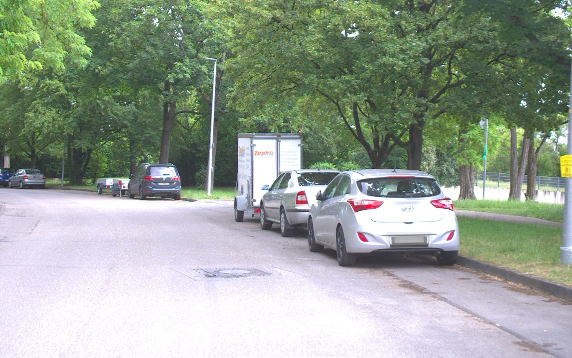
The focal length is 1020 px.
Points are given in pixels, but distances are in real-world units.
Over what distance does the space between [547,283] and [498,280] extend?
1.42 metres

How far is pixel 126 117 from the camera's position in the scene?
232 ft

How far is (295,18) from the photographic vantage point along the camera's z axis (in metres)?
25.0

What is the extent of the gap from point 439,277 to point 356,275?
1.16m

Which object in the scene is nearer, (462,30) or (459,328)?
(459,328)

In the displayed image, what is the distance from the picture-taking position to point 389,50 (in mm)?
24581

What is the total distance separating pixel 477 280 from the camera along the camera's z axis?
543 inches

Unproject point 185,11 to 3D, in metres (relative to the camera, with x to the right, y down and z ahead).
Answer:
(-4.53, -7.45, 46.87)

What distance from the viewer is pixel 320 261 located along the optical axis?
16.4 m

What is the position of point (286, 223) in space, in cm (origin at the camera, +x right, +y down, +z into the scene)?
(6, 107, 2271)

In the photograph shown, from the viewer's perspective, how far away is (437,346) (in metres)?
8.85

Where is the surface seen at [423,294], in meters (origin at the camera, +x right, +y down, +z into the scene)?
(1.69, 1.43, 12.41)

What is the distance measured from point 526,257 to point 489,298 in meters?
3.06

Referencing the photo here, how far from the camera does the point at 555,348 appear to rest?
8839mm

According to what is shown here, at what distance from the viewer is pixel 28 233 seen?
22.2 m

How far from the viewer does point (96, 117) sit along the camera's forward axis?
69018mm

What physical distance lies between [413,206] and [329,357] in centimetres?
687

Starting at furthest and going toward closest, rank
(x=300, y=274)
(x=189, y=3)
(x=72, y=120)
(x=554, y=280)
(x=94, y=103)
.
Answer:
(x=72, y=120) > (x=94, y=103) > (x=189, y=3) > (x=300, y=274) > (x=554, y=280)

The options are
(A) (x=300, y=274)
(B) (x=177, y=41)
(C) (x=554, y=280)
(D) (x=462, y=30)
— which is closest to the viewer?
(C) (x=554, y=280)

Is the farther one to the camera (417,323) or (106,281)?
(106,281)

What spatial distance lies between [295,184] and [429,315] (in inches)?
467

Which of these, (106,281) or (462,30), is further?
(462,30)

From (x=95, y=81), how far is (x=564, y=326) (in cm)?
5416
